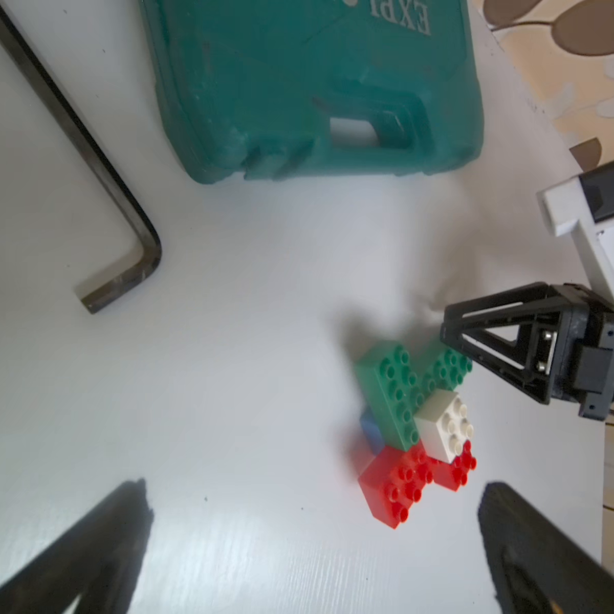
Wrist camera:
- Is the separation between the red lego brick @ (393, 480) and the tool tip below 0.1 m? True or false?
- false
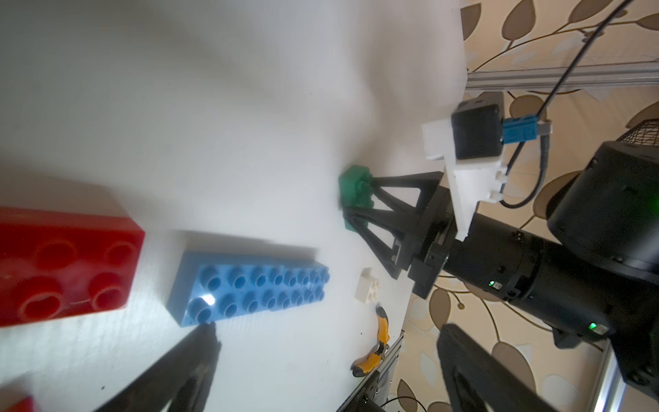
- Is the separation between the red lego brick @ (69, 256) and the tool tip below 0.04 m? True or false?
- false
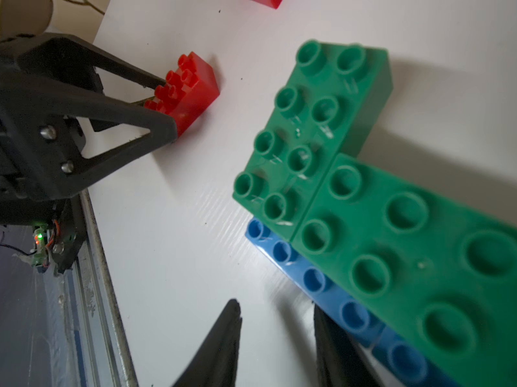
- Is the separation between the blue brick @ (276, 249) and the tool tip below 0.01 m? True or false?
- false
